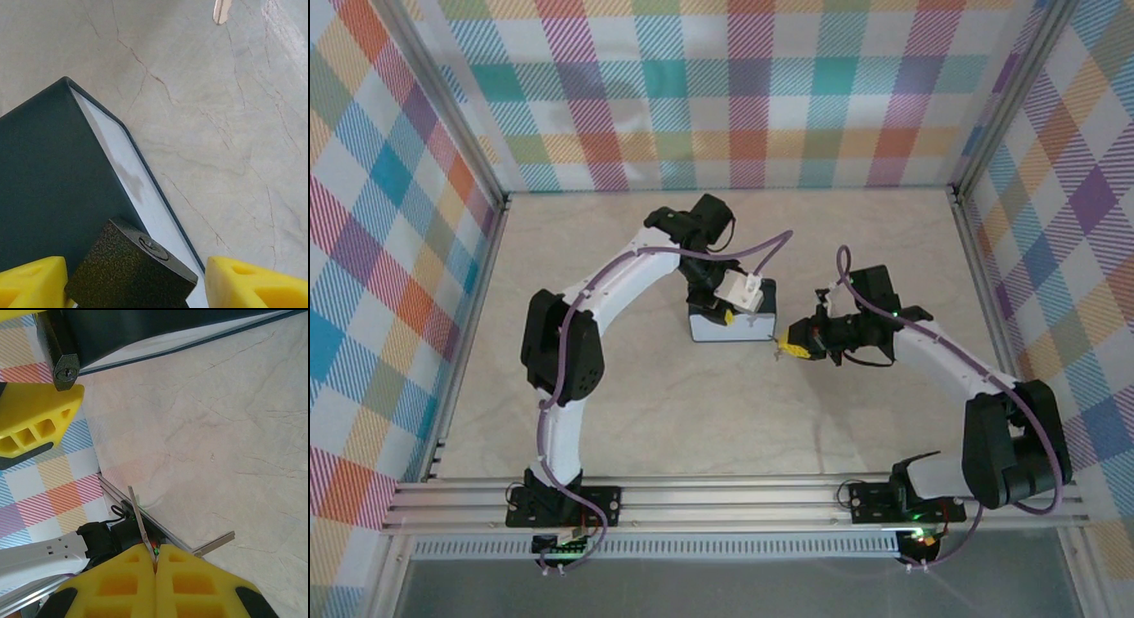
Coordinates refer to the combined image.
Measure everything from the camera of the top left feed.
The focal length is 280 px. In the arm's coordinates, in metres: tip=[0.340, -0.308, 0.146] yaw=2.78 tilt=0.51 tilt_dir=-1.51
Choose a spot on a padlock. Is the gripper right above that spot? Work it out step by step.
Padlock: pixel (125, 283)
Going straight down, the gripper lands at: (136, 271)
Offset right in the image ≈ 0.001 m
Offset up in the image ≈ 0.003 m
Image right, in the arm's axes = (cos(yaw), sin(yaw)) = (cos(2.78), sin(2.78)) = (-0.935, 0.354)
Image up, in the arm's axes = (-sin(yaw), cos(yaw)) = (-0.354, -0.935)
Move = offset right * image right + offset up * image up = 0.001 * (-0.935, 0.354) + 0.003 * (-0.354, -0.935) = (-0.002, -0.002) m
Goal = tip + move = (0.340, -0.308) + (-0.002, -0.002) = (0.338, -0.310) m
Distance to move = sqrt((-0.002)^2 + (-0.002)^2) = 0.003 m
Lined up (within 0.02 m)? 0.003 < 0.02, so yes
